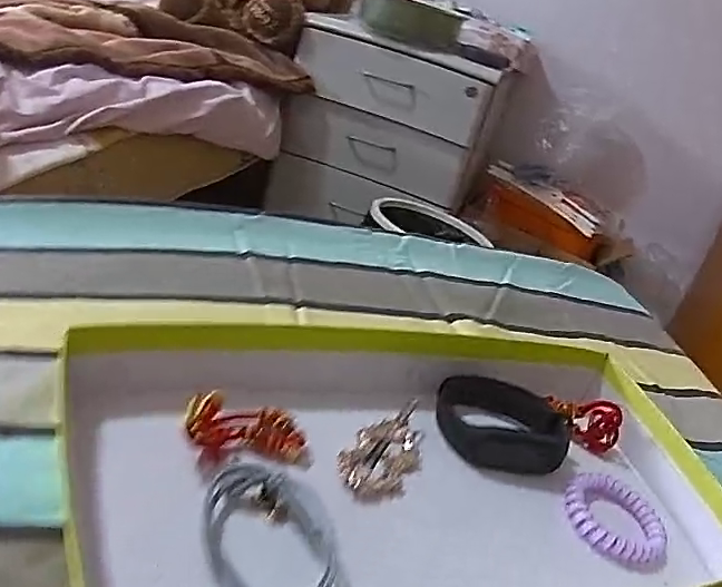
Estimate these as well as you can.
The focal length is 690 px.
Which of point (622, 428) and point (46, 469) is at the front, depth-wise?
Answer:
point (46, 469)
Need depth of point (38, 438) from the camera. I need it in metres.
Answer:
0.230
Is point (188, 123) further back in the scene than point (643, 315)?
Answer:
Yes
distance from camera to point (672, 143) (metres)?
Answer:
1.605
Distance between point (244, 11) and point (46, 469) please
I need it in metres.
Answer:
1.310
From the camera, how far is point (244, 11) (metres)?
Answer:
1.342
